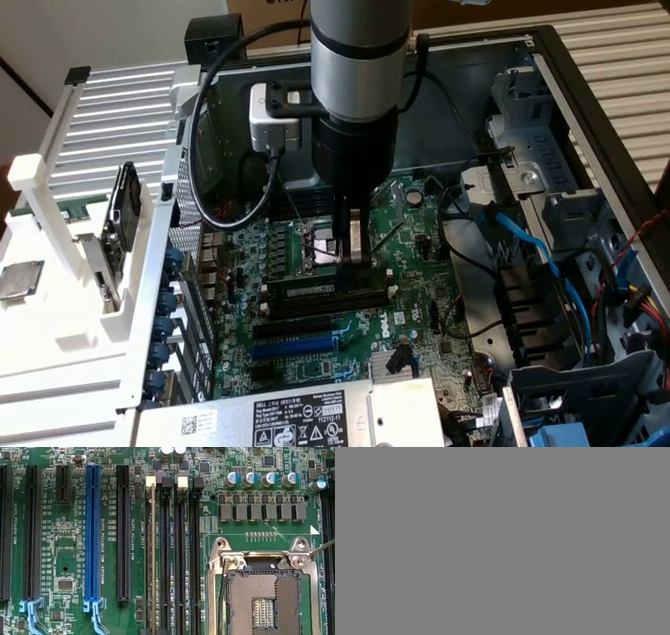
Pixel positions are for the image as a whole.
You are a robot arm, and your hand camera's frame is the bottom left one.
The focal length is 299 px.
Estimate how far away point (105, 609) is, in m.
0.203
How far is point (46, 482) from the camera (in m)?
0.210
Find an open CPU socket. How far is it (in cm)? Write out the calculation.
Location: (265, 611)
Endpoints: (208, 608), (319, 607)
Size in the image = sqrt((319 - 208)**2 + (608 - 607)**2) = 111 px
Physical size ~ 7.7 cm
Depth = focal length * physical size / size in the image = 299 * 7.7 / 111 = 20.7 cm
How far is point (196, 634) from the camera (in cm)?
20.1
